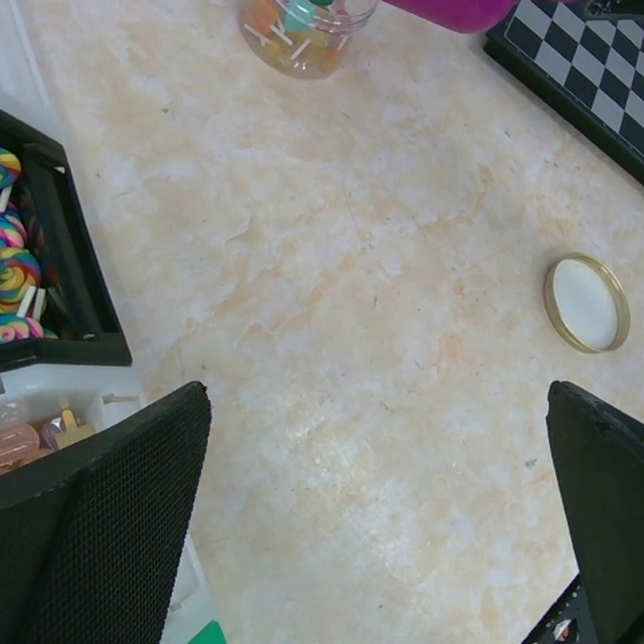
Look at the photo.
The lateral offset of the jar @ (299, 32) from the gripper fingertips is 5 cm left.
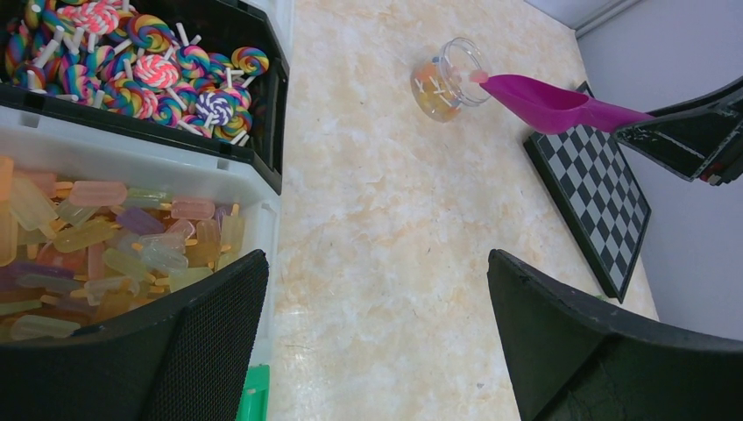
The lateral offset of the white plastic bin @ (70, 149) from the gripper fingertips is 16 cm left.
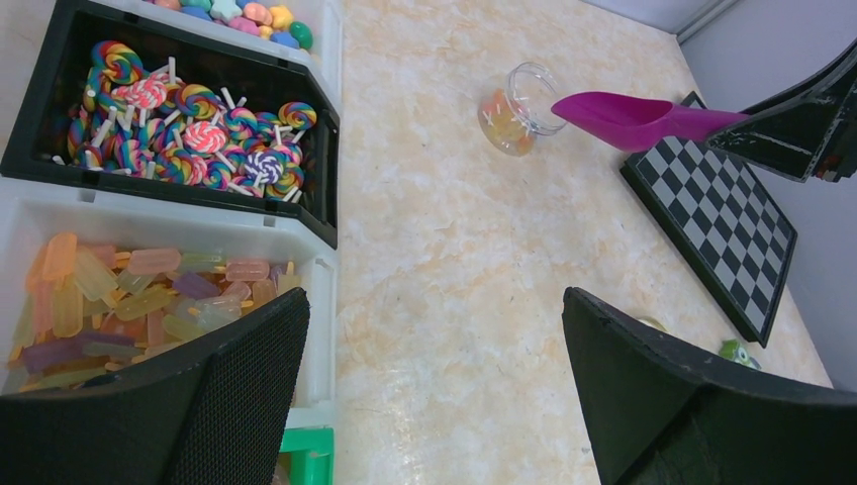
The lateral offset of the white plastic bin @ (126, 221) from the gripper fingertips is 17 cm left.
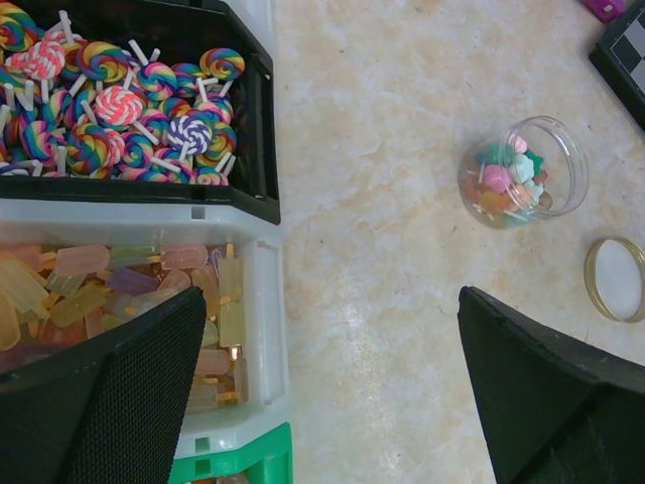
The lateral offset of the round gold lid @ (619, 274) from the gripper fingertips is 29 cm right.
